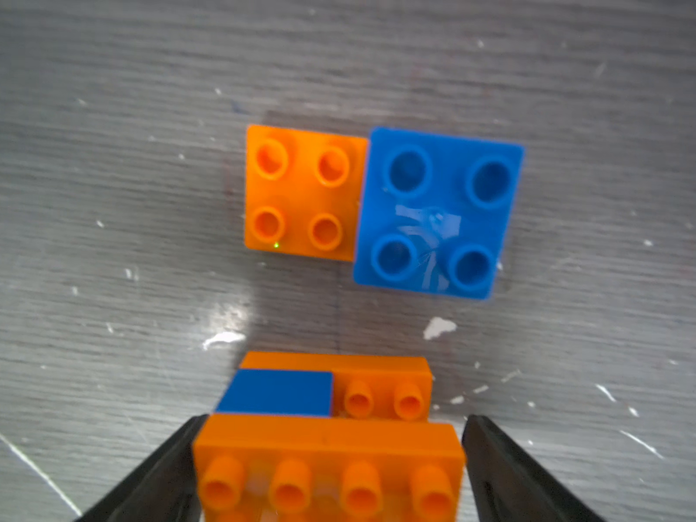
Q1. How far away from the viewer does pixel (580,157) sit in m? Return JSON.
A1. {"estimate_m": 0.084}

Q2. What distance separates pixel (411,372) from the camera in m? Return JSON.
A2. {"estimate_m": 0.091}

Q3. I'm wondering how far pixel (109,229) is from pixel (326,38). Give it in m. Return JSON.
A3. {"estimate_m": 0.087}

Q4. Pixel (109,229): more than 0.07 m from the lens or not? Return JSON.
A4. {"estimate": true}

